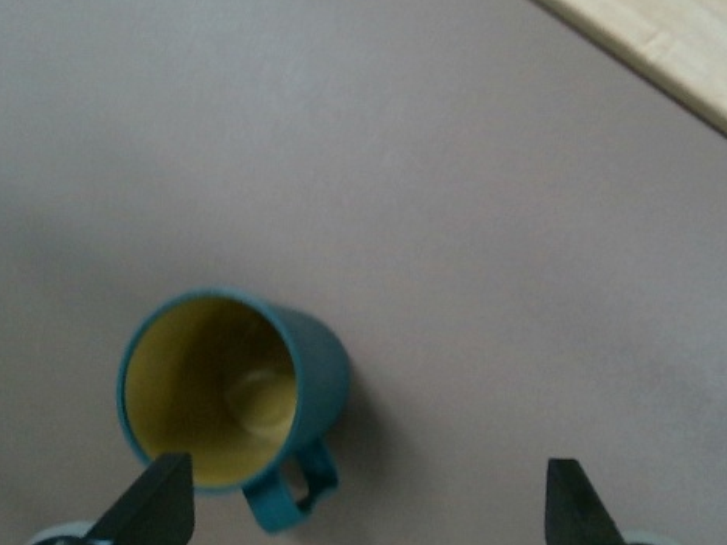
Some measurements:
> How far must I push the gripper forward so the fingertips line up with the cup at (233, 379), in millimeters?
174 millimeters
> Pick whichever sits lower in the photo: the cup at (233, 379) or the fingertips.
The fingertips
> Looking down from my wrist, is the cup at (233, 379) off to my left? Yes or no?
Yes
